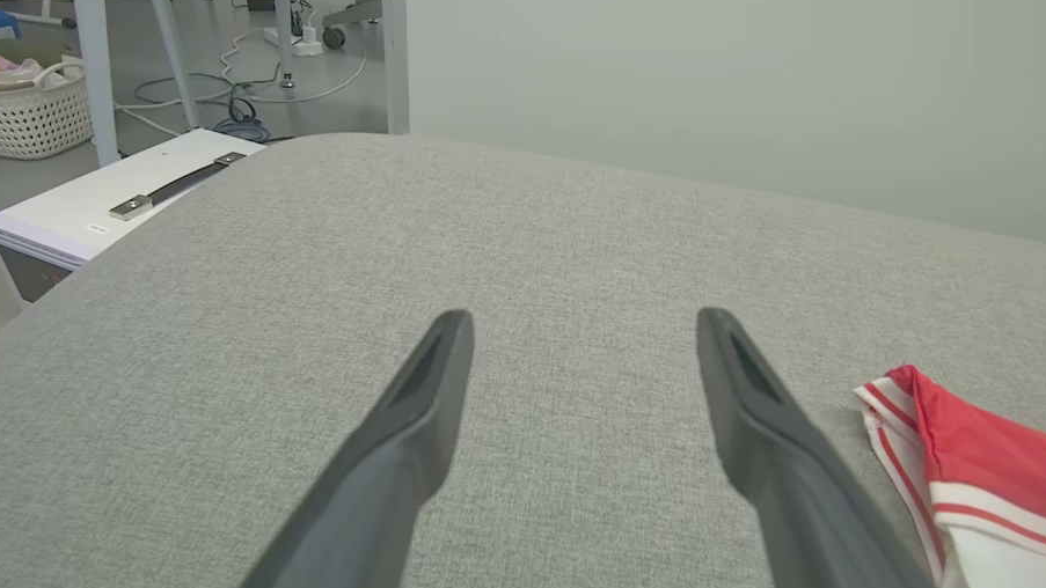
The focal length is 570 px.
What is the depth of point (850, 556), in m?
0.06
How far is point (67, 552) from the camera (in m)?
0.19
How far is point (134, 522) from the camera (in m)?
0.20
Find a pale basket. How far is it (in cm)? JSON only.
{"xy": [28, 122], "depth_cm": 101.8}
